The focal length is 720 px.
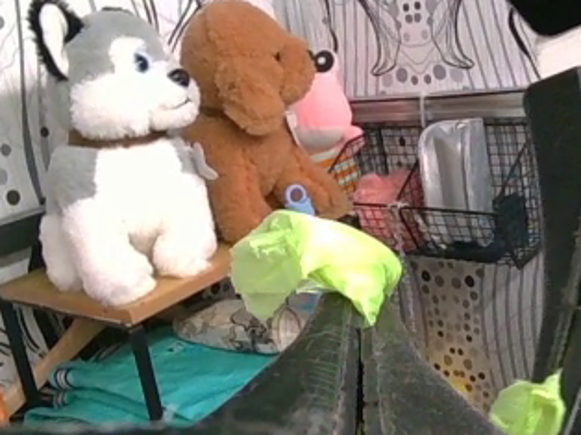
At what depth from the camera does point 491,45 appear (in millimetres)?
806

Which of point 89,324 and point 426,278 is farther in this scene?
point 426,278

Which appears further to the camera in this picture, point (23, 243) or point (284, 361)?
point (23, 243)

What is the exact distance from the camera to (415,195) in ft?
2.56

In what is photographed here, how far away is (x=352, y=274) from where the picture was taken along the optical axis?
0.13m

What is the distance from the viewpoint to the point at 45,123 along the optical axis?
763 mm

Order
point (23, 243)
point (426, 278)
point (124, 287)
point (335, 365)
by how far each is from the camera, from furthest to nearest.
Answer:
point (426, 278)
point (23, 243)
point (124, 287)
point (335, 365)

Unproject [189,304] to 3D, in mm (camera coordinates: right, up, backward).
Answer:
(-105, -92, -778)

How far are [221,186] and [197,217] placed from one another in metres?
0.04

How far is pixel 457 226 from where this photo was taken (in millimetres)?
730

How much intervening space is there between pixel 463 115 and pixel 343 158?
15.6 cm

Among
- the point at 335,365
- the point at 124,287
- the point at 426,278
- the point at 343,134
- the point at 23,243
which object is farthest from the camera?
the point at 426,278

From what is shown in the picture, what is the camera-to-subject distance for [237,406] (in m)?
0.09

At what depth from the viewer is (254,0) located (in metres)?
0.95

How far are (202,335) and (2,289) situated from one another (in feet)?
0.62

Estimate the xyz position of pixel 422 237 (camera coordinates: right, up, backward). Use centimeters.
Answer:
(14.1, -2.2, -75.6)

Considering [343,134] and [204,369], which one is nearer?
[204,369]

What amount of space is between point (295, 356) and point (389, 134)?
834 mm

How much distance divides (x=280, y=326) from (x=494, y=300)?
0.35 meters

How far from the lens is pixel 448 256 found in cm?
75.8

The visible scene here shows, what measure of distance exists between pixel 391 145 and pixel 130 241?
42.1 cm

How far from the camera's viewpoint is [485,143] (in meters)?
0.76

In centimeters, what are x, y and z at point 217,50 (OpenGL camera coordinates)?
(-6.3, 14.8, -65.4)
